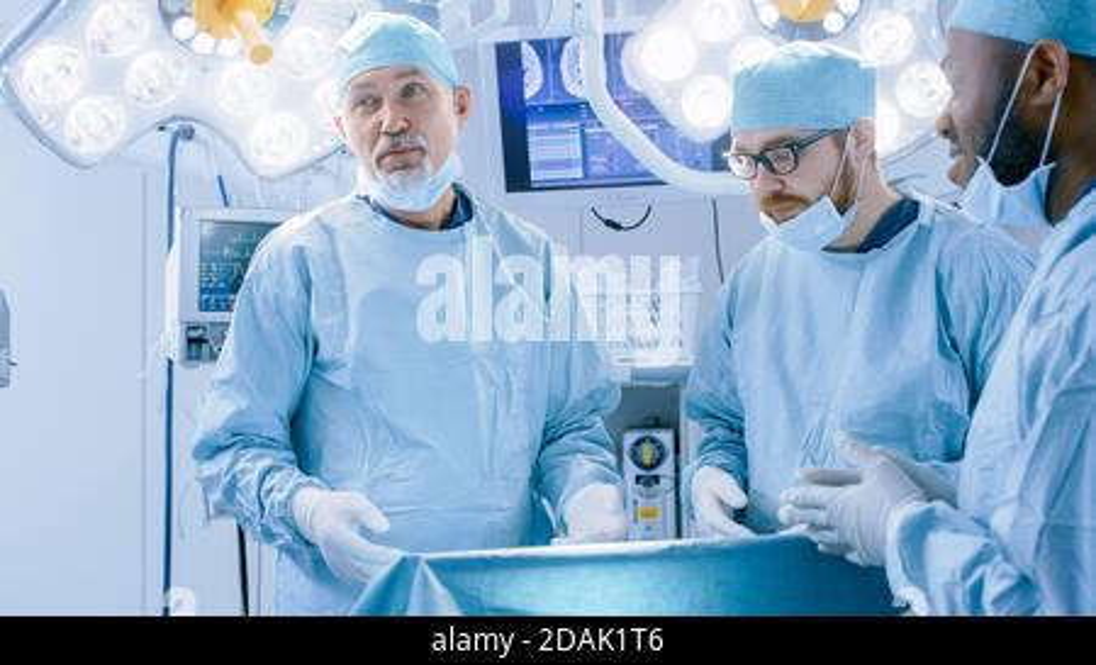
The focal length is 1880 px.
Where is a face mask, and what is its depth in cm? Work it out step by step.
Position in the image: (1019, 193)
Opposite edges: (999, 222), (1033, 49)
Span in pixels = sqrt((1033 - 999)^2 + (222 - 49)^2) = 176 px
Physical span: about 21.0 cm
Depth = focal length * physical span / span in pixels = 1880 * 21.0 / 176 = 224.3 cm
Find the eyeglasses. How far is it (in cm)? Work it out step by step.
Position in the image: (773, 157)
Opposite edges: (731, 171), (841, 130)
Span in pixels = sqrt((841 - 731)^2 + (171 - 130)^2) = 117 px
Physical span: about 16.6 cm
Depth = focal length * physical span / span in pixels = 1880 * 16.6 / 117 = 266.7 cm
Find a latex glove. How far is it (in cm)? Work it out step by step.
Position in the image: (851, 503)
Opposite edges: (787, 524), (912, 481)
Span in pixels = sqrt((912 - 787)^2 + (524 - 481)^2) = 132 px
Physical span: about 15.3 cm
Depth = focal length * physical span / span in pixels = 1880 * 15.3 / 132 = 217.9 cm
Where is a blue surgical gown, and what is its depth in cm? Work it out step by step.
Position in the image: (398, 393)
Opposite edges: (203, 422), (602, 359)
Span in pixels = sqrt((602 - 203)^2 + (422 - 359)^2) = 404 px
Physical span: about 56.5 cm
Depth = focal length * physical span / span in pixels = 1880 * 56.5 / 404 = 262.9 cm
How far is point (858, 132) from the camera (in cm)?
268.5
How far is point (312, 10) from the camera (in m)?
2.814
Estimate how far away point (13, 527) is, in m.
3.294
